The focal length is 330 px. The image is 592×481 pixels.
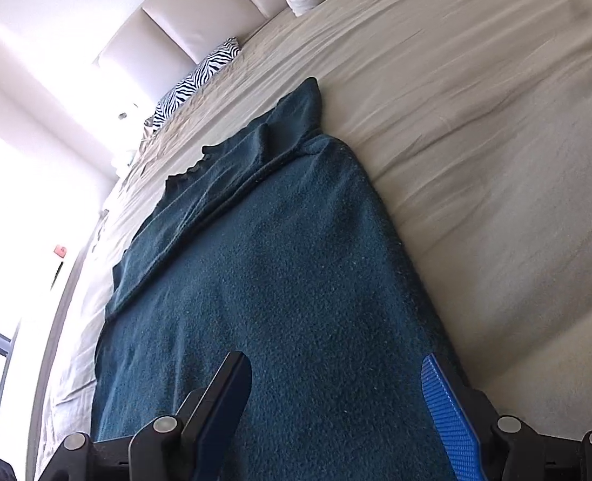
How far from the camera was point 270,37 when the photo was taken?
45.49 inches

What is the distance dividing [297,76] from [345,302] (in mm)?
457

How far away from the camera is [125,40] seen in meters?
1.53

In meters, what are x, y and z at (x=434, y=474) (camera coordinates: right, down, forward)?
(0.058, 0.103, 0.110)

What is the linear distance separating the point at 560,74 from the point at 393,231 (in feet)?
0.65

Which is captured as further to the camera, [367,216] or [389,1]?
[389,1]

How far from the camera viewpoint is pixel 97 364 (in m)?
0.44

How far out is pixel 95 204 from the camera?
207.9 cm

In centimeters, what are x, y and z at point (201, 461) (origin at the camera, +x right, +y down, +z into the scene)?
(-2.4, 5.1, 6.3)

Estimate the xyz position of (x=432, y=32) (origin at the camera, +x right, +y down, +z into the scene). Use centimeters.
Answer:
(16.1, -26.8, 33.6)

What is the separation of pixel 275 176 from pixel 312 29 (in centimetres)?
60.0

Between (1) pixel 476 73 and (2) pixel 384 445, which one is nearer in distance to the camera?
(2) pixel 384 445

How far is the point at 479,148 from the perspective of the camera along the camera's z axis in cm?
19.6

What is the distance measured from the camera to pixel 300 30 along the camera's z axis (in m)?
0.83

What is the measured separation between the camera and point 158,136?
1.40m

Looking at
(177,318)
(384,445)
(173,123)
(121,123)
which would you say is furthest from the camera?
(121,123)

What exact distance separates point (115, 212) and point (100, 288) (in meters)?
0.49

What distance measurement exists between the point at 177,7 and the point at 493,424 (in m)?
2.06

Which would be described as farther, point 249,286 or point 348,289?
point 249,286

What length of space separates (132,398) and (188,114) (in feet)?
3.52

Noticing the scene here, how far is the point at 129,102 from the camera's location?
1.91 metres

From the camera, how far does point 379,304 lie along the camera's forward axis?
0.603 feet

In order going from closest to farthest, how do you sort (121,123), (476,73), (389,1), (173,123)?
(476,73), (389,1), (173,123), (121,123)
